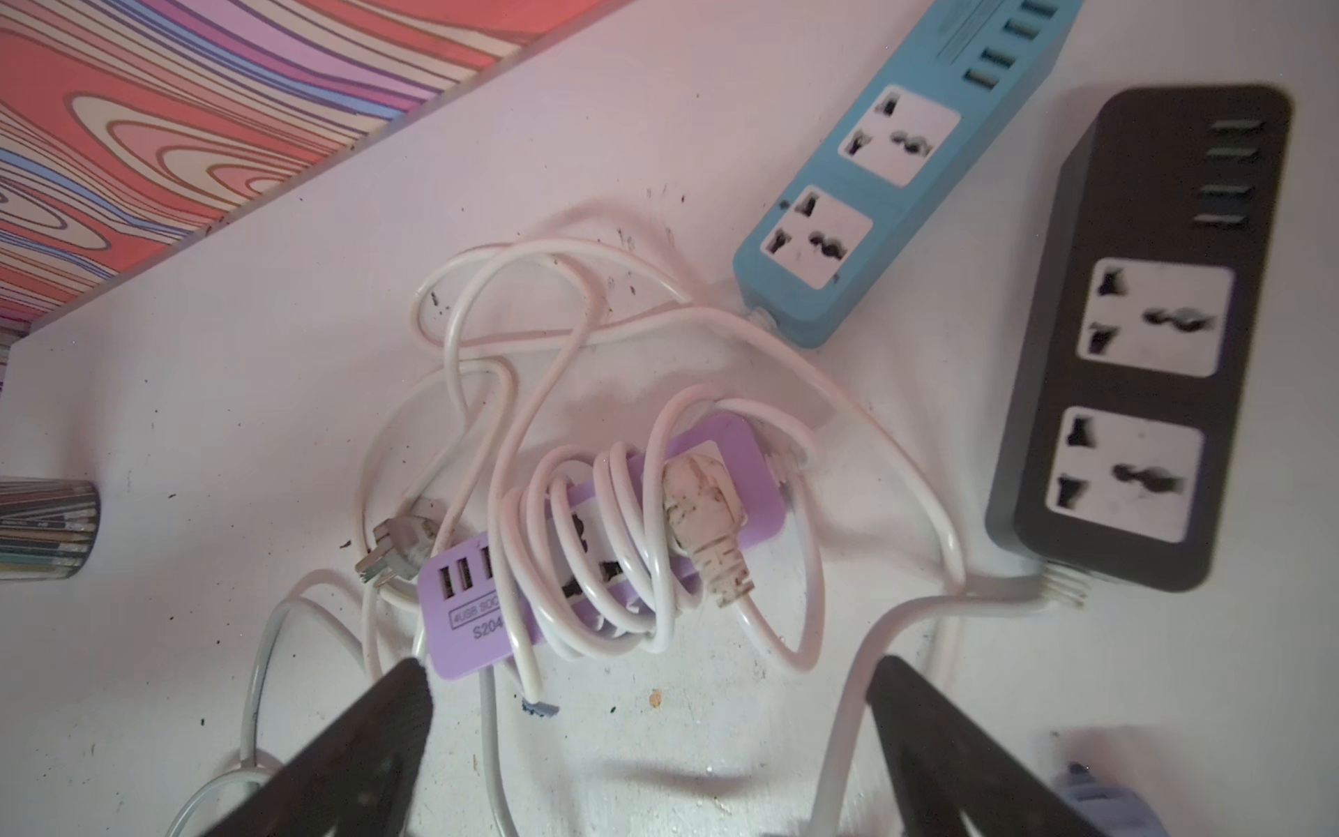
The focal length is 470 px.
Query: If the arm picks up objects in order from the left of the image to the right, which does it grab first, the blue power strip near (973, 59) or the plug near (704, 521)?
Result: the plug
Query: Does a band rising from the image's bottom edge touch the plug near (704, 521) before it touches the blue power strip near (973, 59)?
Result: yes
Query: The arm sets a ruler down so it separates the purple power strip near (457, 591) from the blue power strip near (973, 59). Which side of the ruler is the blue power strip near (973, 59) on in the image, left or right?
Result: right
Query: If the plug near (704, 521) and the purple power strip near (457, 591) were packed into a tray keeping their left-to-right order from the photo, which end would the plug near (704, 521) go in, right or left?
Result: right
